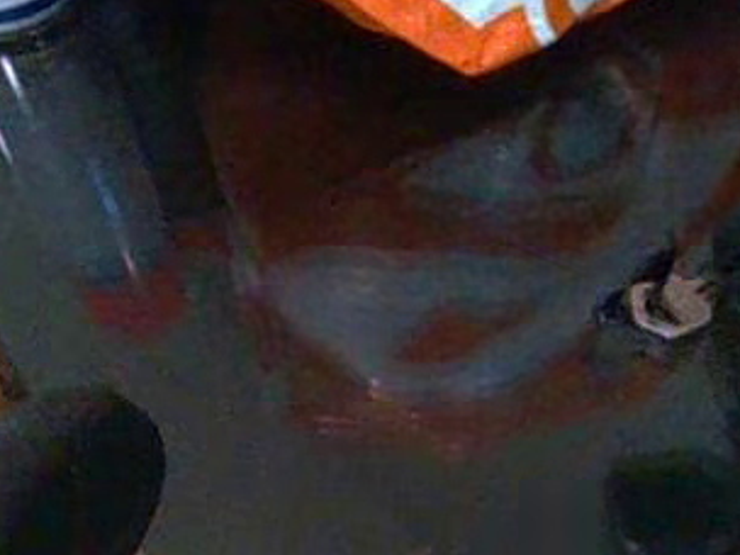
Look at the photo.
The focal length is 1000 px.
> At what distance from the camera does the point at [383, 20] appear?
About 315 mm from the camera.
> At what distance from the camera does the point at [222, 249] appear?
About 320 mm from the camera.
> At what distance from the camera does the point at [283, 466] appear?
About 264 mm from the camera.
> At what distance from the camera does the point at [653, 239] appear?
About 313 mm from the camera.
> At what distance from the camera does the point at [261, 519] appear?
About 254 mm from the camera.
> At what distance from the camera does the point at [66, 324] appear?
About 301 mm from the camera.
